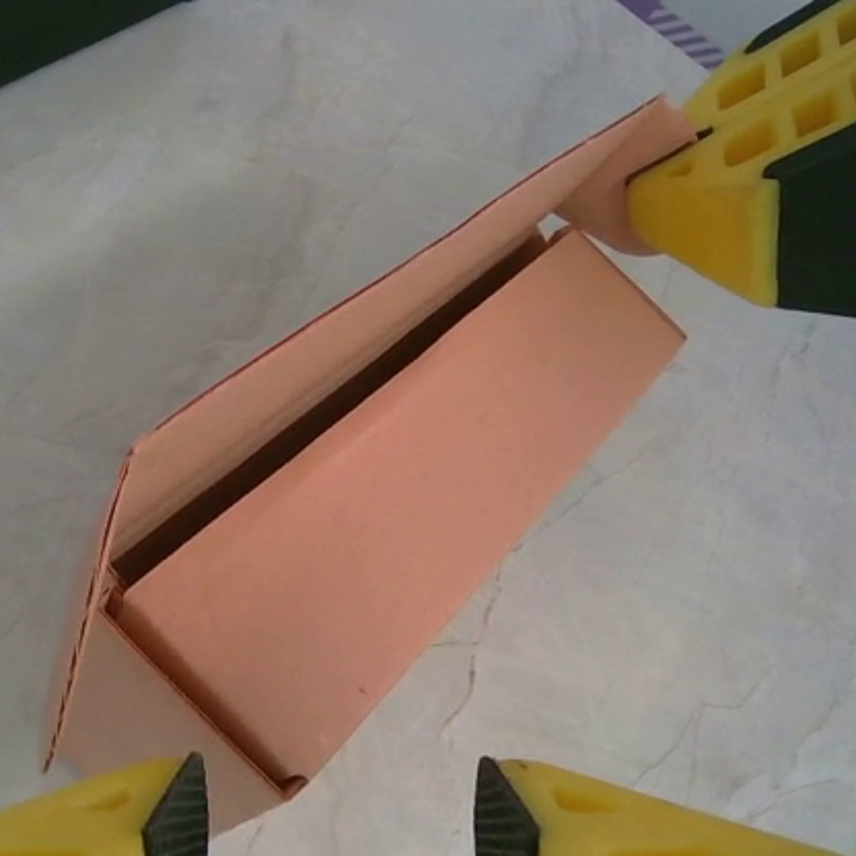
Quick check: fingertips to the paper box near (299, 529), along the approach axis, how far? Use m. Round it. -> 0.05m
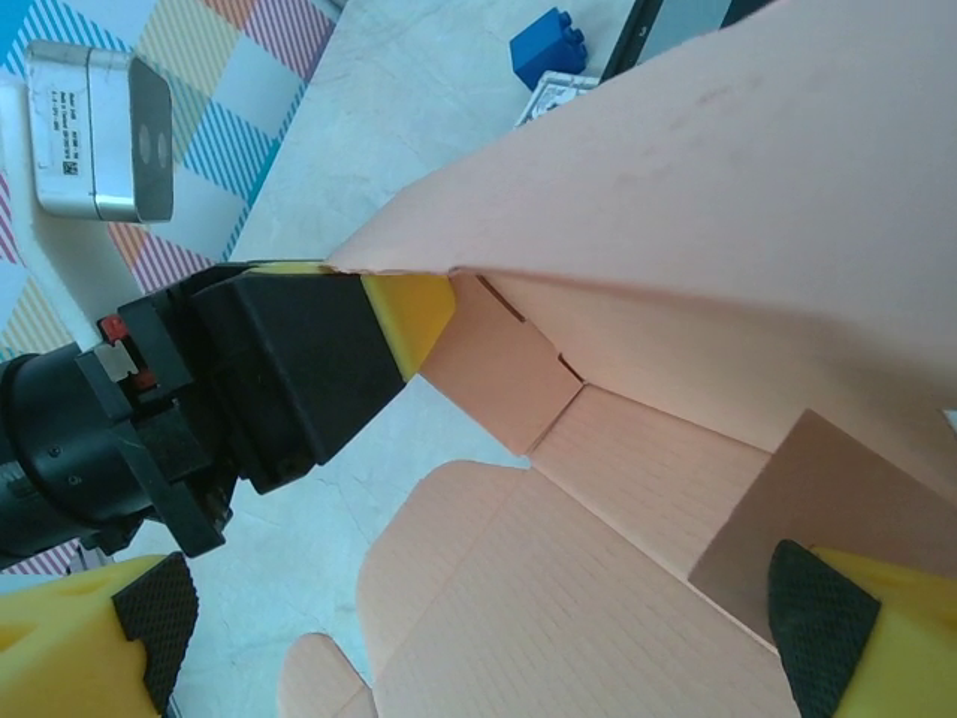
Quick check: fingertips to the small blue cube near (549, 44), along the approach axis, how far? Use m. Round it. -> 0.36m
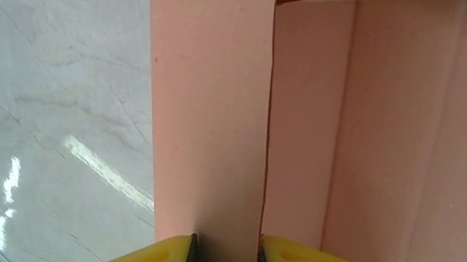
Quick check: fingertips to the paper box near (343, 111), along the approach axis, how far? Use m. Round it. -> 0.08m
